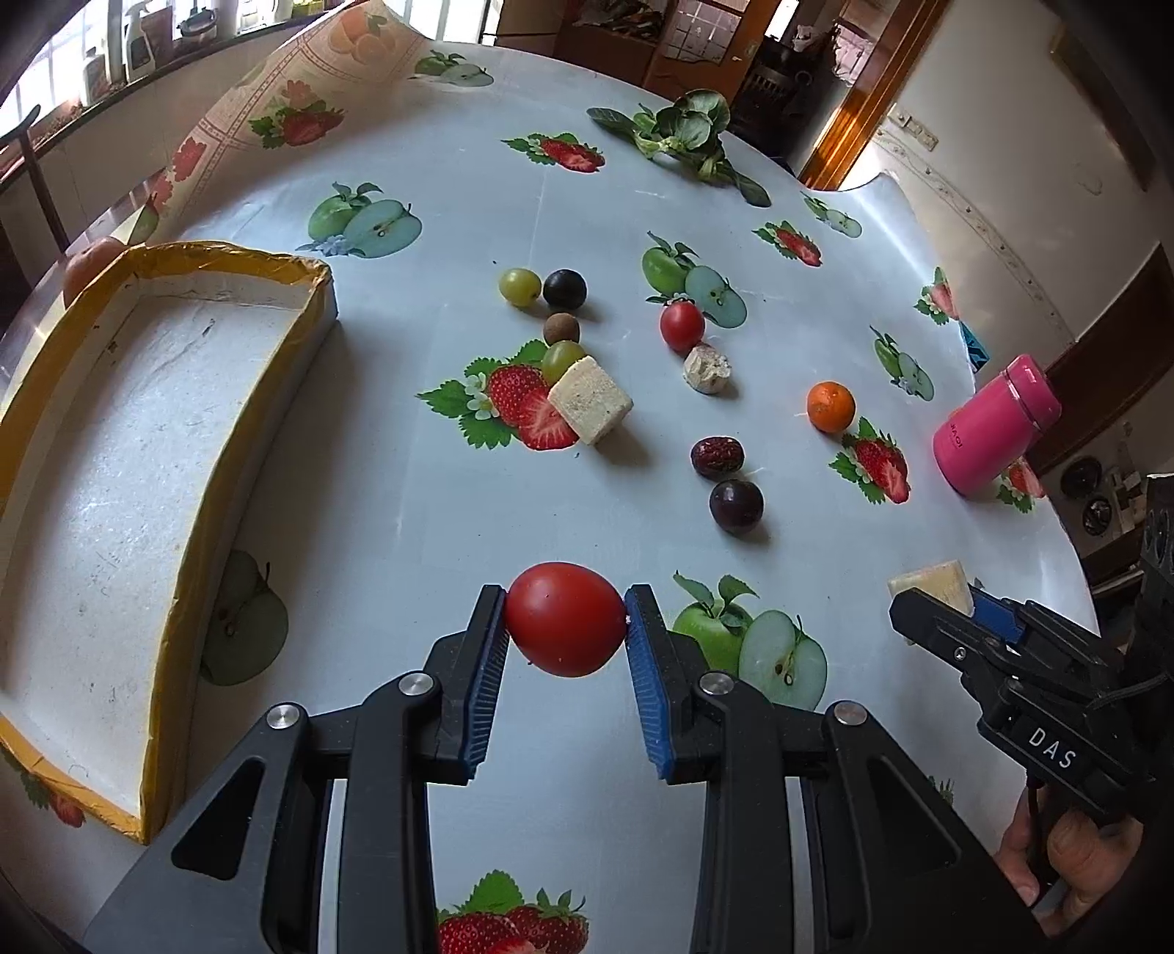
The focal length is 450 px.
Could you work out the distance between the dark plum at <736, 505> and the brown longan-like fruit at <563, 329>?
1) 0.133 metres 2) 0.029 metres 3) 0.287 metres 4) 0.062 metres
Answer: 1) 0.133 metres
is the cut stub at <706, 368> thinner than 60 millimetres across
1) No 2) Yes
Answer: 2) Yes
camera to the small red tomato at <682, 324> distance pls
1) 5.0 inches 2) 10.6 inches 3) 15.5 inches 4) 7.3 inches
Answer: 2) 10.6 inches
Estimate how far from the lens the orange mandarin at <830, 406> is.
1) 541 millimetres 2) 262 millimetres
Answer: 2) 262 millimetres
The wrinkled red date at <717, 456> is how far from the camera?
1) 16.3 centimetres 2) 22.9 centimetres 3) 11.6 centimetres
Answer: 2) 22.9 centimetres
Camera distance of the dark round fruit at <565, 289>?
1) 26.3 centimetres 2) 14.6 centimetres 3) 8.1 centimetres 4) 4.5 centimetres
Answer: 1) 26.3 centimetres
